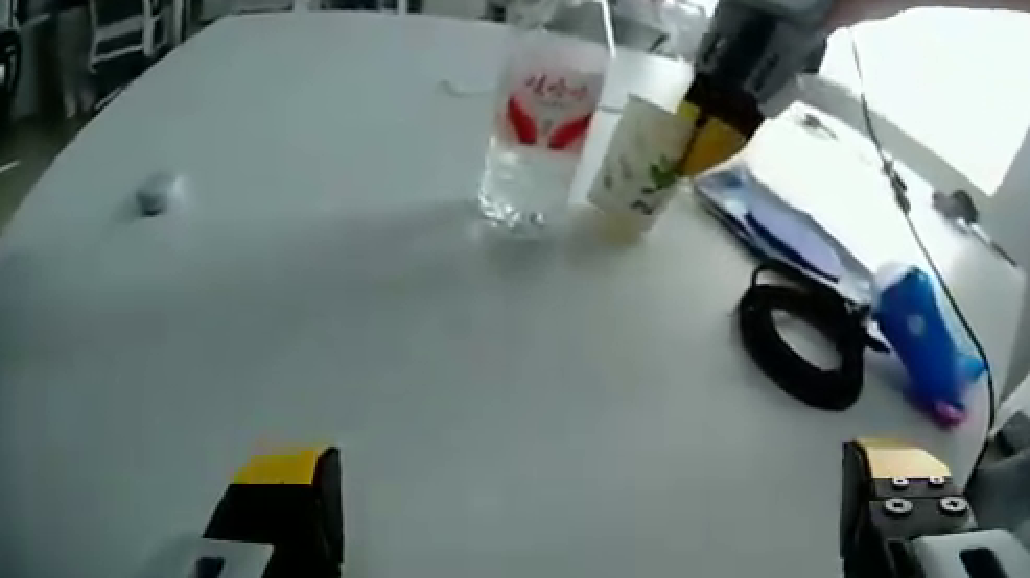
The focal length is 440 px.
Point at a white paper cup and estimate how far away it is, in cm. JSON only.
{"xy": [634, 186], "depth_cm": 29.0}
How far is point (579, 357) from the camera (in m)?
0.214
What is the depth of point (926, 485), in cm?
6.7
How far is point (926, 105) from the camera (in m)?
1.737
